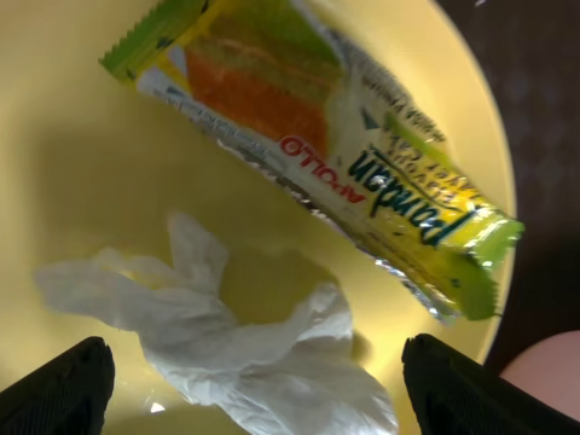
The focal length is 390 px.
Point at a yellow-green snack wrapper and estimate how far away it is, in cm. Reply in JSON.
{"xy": [278, 85], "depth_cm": 11.9}
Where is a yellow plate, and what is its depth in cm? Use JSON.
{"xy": [33, 164], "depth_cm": 11.6}
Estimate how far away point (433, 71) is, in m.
0.125
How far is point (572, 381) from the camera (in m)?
0.126
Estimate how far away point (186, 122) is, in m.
0.127
